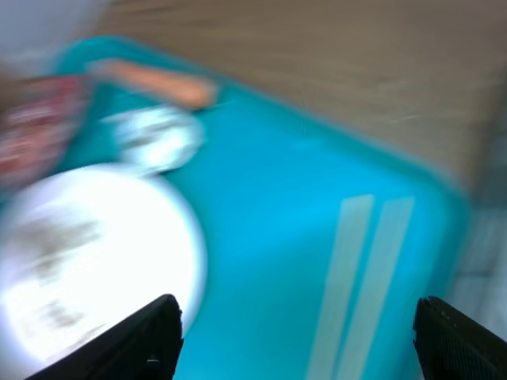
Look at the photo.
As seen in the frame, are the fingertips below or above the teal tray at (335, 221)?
below
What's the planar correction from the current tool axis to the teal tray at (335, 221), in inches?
right 1.3 inches and down 3.3 inches
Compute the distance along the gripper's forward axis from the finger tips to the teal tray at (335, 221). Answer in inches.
7.8 inches
